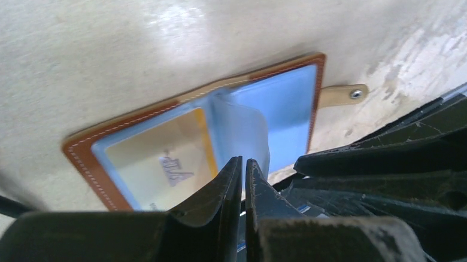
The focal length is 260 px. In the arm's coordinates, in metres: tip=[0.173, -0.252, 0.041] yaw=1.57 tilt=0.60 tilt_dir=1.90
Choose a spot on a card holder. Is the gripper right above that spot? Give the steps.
Card holder: pixel (146, 157)
Where the gripper would land: (220, 134)
Error right in the picture ≈ -0.046 m
Error up in the picture ≈ 0.002 m
Picture right, in the arm's axes = (cos(yaw), sin(yaw)) = (cos(1.57), sin(1.57)) = (0.001, 1.000)
Picture up, in the arm's axes = (-sin(yaw), cos(yaw)) = (-1.000, 0.001)
Move = error right × picture right + error up × picture up = -0.046 × (0.001, 1.000) + 0.002 × (-1.000, 0.001) = (-0.002, -0.046) m
Target = tip + move = (0.173, -0.252) + (-0.002, -0.046) = (0.171, -0.298) m
Distance to move = √((-0.002)² + (-0.046)²) = 0.046 m
Lined up (within 0.02 m)? 0.046 ≥ 0.02, so no
